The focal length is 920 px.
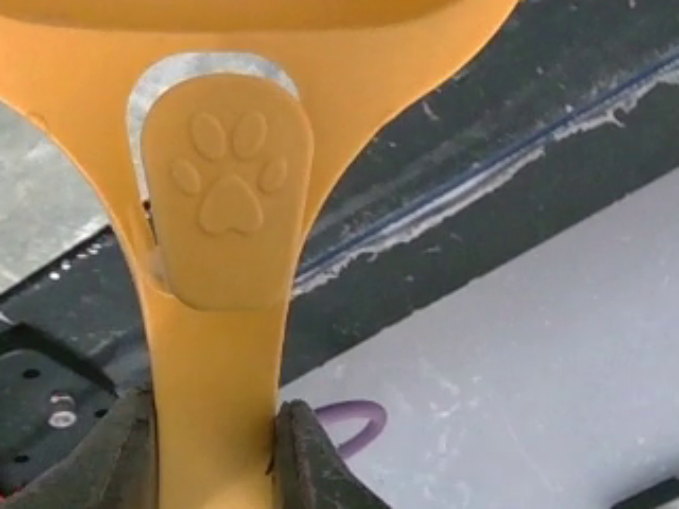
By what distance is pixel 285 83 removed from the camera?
119 mm

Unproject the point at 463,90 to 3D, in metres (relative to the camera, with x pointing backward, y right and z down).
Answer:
(-0.286, 0.037, -0.050)

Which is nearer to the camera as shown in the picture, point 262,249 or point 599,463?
point 262,249

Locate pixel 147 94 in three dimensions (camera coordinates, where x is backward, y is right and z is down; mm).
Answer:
(-116, -25, -20)

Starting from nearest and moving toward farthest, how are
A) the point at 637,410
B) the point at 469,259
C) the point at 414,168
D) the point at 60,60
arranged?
1. the point at 60,60
2. the point at 414,168
3. the point at 469,259
4. the point at 637,410

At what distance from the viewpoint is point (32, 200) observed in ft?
0.87

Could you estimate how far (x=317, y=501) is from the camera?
0.10m

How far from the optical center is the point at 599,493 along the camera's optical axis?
0.59 meters

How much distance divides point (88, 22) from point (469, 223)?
23.2 cm

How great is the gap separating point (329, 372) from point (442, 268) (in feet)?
0.23

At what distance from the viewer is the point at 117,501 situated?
0.310 feet

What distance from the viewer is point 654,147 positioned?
1.087 ft

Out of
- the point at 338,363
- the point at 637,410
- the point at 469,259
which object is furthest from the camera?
the point at 637,410

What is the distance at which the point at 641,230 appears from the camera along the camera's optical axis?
0.37 meters

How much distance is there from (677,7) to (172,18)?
0.713 feet

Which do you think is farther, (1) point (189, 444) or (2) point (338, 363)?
(2) point (338, 363)

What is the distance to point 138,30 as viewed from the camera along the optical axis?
0.371ft

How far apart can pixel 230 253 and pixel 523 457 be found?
16.56 inches

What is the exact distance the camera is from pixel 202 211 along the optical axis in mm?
117

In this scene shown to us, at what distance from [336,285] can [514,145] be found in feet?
0.26

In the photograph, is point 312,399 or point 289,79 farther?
point 312,399

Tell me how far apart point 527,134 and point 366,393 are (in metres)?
0.15

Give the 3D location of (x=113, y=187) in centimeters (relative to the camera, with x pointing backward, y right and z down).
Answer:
(-11.8, -2.9, -0.9)
